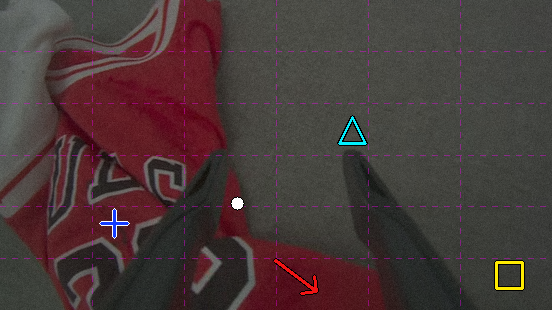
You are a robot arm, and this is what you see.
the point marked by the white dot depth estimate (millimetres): 168
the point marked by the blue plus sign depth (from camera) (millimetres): 146
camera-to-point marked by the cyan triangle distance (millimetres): 179
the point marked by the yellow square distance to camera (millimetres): 141
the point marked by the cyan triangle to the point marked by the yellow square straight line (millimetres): 110
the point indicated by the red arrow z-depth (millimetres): 128
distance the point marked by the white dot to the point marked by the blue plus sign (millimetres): 63
